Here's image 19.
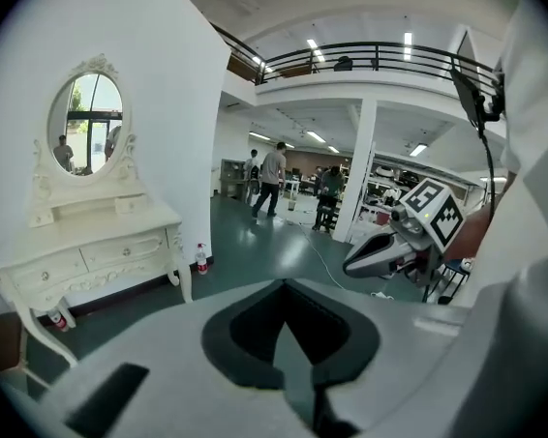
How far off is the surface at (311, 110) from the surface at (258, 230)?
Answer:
3.34 m.
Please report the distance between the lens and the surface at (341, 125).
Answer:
3.53 m.
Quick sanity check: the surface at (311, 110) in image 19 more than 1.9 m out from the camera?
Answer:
Yes.
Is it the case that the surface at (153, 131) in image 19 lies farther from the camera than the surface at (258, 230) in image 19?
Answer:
No.
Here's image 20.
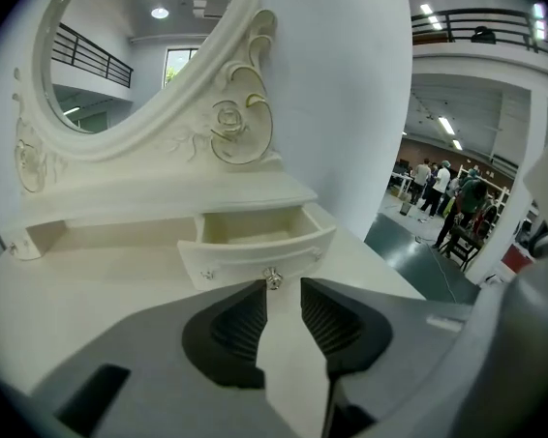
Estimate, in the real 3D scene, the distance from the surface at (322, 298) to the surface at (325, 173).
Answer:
0.41 m.
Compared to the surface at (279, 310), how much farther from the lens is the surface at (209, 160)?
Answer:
0.09 m.
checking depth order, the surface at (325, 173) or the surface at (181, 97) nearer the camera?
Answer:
The surface at (181, 97).
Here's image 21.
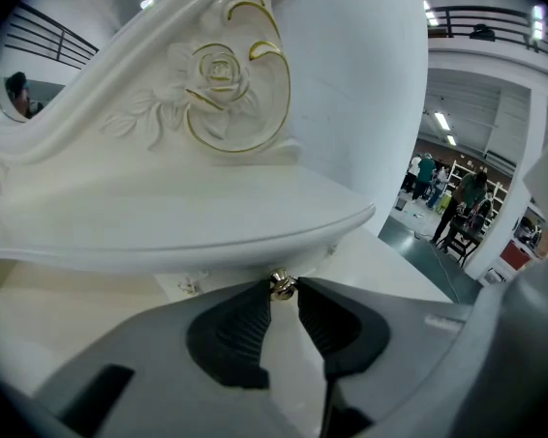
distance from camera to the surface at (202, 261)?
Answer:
0.06 m.
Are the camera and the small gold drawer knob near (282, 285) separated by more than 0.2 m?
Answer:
No.
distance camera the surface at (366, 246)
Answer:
0.22 m.
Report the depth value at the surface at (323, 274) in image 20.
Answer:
0.21 m.
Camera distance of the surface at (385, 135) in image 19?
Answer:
2.86 m.
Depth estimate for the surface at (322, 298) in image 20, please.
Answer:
0.07 m.
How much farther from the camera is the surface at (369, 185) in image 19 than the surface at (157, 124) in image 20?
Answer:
1.95 m.
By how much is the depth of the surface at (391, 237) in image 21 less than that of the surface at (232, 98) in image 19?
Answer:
0.83 m.
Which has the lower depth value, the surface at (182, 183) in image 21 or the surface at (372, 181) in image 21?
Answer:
The surface at (182, 183) in image 21.
